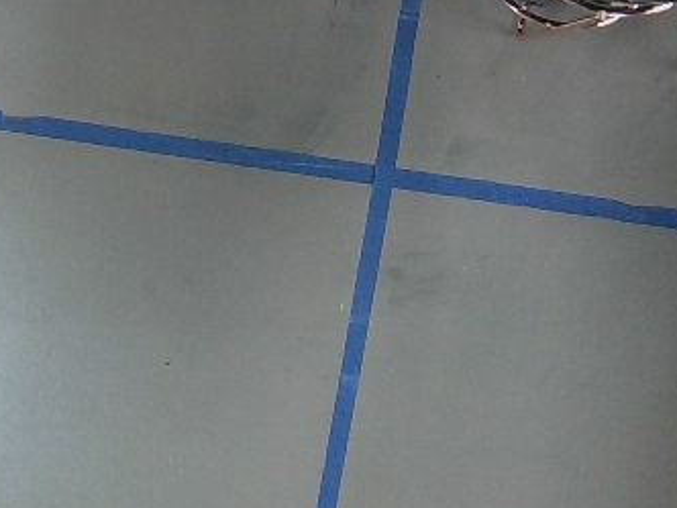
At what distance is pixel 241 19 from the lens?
45.0 cm

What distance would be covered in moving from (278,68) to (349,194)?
0.071 m

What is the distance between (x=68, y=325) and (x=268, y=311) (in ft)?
0.331

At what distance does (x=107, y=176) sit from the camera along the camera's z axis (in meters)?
0.456

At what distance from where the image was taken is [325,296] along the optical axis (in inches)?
18.67

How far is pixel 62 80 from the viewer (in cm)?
44.7

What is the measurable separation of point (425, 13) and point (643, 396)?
222mm

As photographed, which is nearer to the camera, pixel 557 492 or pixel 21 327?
pixel 21 327

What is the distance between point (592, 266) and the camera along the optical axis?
483mm

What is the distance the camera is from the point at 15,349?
465 mm

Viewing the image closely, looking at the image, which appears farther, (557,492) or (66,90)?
(557,492)

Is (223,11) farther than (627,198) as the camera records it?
No

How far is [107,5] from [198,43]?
48 mm

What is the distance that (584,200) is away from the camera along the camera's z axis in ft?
1.568

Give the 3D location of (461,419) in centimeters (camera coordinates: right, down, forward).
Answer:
(6.2, 8.4, 49.0)

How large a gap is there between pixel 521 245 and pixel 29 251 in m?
0.244

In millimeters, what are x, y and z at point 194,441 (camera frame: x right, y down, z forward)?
(-74, 96, 480)

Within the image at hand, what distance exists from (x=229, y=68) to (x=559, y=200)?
0.574 feet

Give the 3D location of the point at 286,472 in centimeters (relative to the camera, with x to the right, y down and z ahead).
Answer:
(-2.7, 11.2, 48.6)

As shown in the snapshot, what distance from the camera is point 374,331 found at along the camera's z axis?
1.572 ft

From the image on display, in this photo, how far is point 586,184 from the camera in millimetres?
477
